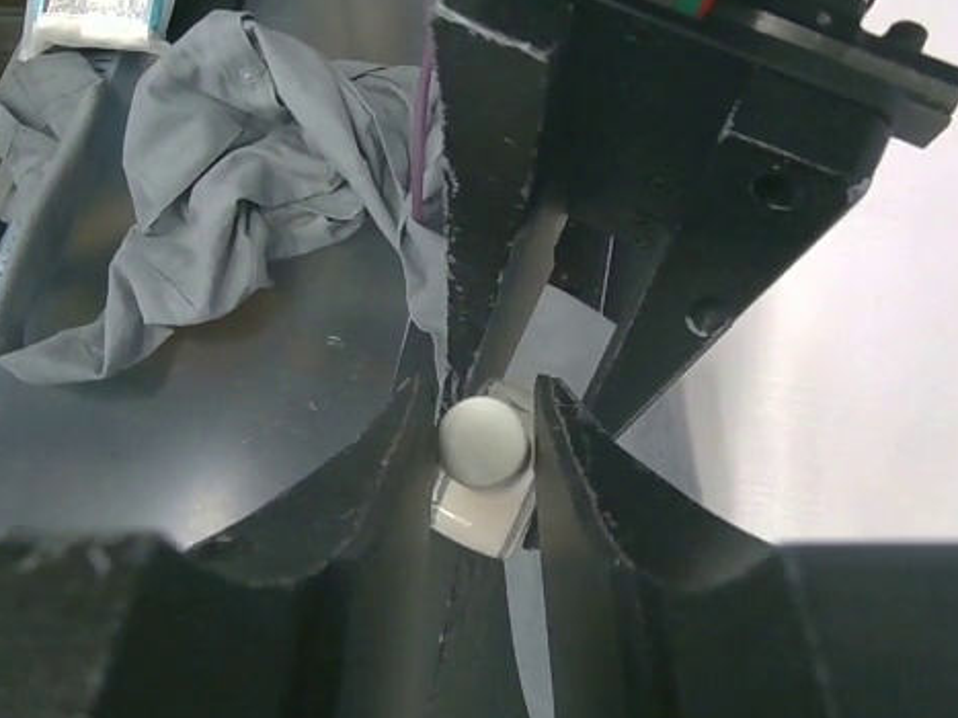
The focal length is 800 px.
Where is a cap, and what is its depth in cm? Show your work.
Position in the image: (487, 442)
Opposite edges: (484, 396), (484, 489)
Span in pixels = 489 - 396 = 93 px
Actual span ≈ 1.6 cm
Depth = focal length × actual span / span in pixels = 800 × 1.6 / 93 = 13.8 cm
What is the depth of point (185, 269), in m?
0.553
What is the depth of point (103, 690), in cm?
3.2
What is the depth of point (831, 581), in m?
0.033
